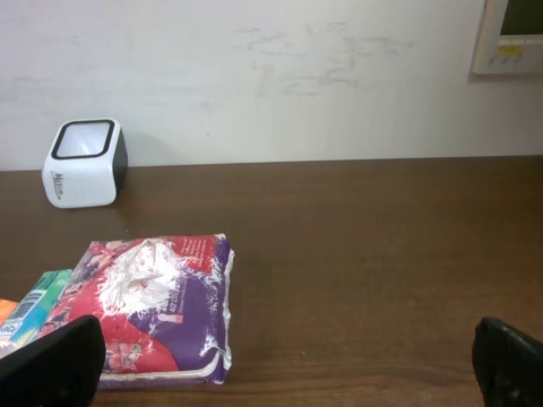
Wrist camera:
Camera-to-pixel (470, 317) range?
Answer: 0.317 m
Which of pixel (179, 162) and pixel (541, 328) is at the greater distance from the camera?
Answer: Pixel (179, 162)
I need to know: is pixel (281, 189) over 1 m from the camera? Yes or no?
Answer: No
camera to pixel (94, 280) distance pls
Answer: 0.288 m
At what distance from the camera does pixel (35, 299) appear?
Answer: 0.279 m
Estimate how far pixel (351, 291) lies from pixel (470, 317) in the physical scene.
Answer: 0.106 m
